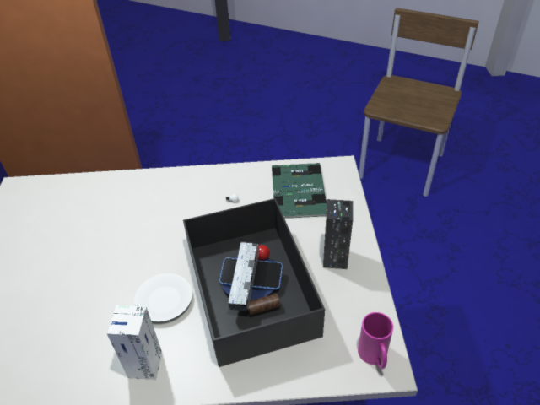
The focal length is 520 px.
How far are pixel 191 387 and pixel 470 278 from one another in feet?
5.738

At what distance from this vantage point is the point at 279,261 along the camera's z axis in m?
1.426

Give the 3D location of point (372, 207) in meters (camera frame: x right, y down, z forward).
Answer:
(0.566, 0.026, 2.862)

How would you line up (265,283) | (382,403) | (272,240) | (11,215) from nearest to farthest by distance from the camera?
(265,283)
(272,240)
(11,215)
(382,403)

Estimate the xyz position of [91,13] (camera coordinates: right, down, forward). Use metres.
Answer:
(-0.628, -0.667, 1.826)

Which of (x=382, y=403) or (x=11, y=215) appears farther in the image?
(x=382, y=403)

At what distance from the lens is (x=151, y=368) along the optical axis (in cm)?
115.7

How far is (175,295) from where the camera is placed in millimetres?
1354

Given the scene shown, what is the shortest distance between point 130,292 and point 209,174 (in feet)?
1.621

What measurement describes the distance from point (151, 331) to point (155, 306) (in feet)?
0.611

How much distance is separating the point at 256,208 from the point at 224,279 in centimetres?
21.7

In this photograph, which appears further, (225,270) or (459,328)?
(459,328)

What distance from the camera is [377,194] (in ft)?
9.618

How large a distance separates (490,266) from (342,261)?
58.27 inches

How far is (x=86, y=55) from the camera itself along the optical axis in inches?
76.25

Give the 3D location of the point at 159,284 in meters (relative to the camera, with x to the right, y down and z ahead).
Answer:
(-0.294, 0.218, 1.376)

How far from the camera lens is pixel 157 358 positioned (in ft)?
3.941

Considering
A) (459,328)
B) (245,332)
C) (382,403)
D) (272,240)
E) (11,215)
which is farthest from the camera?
(459,328)

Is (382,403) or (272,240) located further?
(382,403)

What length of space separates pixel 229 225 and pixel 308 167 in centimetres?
38.1

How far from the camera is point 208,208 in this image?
1.583 meters

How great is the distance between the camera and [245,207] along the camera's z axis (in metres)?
1.418

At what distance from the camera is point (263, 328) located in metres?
1.154
